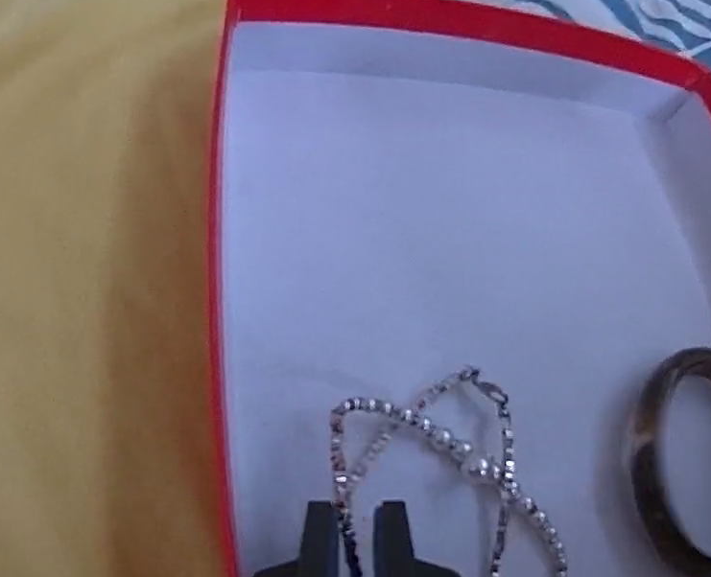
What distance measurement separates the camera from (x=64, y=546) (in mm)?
117

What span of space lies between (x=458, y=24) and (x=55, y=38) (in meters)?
0.16

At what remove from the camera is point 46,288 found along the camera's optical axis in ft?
0.49

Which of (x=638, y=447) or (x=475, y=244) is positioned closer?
(x=638, y=447)

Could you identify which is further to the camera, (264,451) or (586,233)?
(586,233)

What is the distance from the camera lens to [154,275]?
0.510ft

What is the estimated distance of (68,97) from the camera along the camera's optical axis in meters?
0.18

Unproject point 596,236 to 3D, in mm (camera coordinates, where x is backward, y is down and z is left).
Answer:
(-195, -20, -84)

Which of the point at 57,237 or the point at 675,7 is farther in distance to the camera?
the point at 675,7

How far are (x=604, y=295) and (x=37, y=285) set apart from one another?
0.17 m

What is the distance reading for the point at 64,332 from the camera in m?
0.14

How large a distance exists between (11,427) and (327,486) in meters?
0.08

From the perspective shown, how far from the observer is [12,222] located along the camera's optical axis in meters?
0.16

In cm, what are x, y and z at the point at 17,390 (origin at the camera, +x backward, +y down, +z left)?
(-13.3, 2.4, 8.7)

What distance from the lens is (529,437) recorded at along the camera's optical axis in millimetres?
153

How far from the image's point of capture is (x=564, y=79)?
217 millimetres

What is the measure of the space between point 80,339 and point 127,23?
14.0 centimetres
